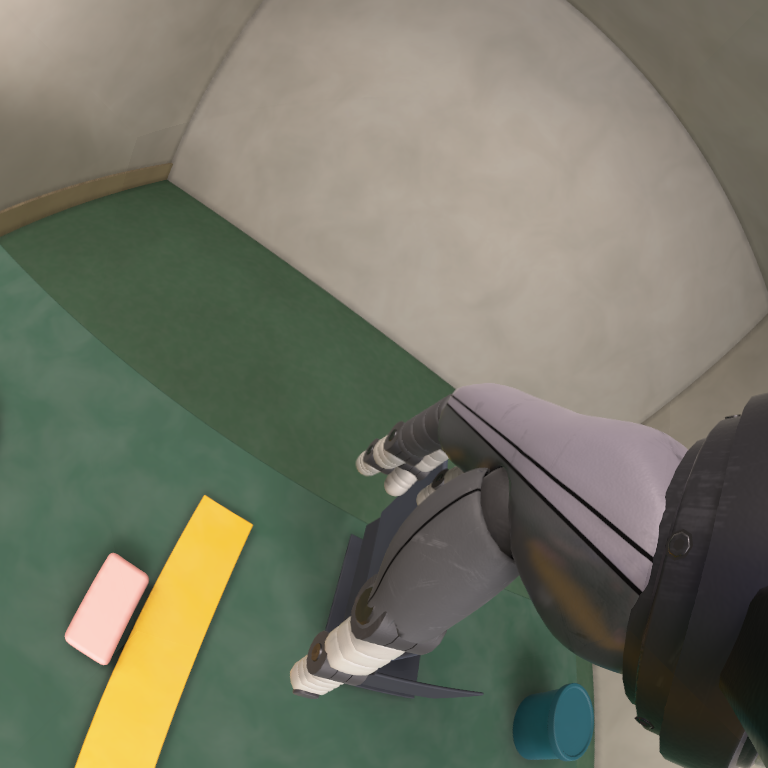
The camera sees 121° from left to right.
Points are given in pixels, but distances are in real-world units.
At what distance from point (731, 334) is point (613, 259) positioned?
4.002ft

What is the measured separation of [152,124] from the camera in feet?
4.382

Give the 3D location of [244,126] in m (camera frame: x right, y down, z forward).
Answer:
(-0.797, -1.471, 1.618)

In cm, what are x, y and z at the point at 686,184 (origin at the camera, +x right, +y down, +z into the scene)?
(172.3, -113.6, 134.7)

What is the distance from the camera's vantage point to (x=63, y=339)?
0.260 m

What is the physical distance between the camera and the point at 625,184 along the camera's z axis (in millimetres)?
1469

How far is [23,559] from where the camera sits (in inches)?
5.69

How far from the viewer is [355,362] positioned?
74.72 inches

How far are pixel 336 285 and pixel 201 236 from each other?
856mm

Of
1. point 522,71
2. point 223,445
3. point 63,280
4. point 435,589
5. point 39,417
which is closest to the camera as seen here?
point 435,589

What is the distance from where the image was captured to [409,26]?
3.940 feet

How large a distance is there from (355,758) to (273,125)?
91.58 inches

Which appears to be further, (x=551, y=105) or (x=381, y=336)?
(x=381, y=336)

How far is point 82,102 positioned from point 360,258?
170.6cm

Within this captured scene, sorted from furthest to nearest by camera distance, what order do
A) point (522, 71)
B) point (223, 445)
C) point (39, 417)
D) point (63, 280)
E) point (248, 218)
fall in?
point (248, 218) → point (522, 71) → point (63, 280) → point (223, 445) → point (39, 417)

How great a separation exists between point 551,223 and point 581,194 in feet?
0.805

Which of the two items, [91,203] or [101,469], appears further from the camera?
[91,203]

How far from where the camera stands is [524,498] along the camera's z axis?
6.1 cm

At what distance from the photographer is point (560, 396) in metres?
2.322

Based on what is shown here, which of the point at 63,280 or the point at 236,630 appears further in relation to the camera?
the point at 63,280

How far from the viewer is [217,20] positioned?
41.03 inches

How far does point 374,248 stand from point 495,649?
1.962 meters

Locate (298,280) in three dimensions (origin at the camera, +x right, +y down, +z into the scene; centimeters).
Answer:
(-50.3, -60.9, 205.0)
